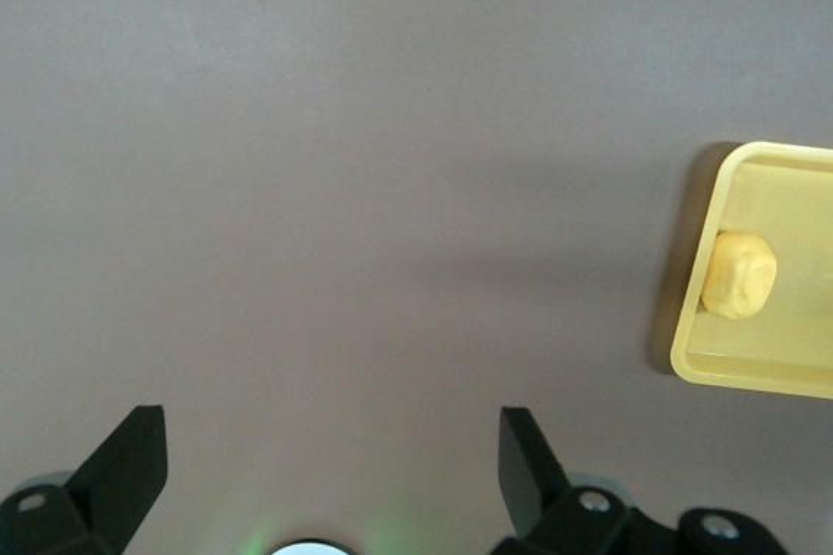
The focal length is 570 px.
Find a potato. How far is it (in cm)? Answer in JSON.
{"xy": [741, 276], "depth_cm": 57.3}
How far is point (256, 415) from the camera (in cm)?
66.7
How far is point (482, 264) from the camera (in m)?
0.61
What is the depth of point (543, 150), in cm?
58.3
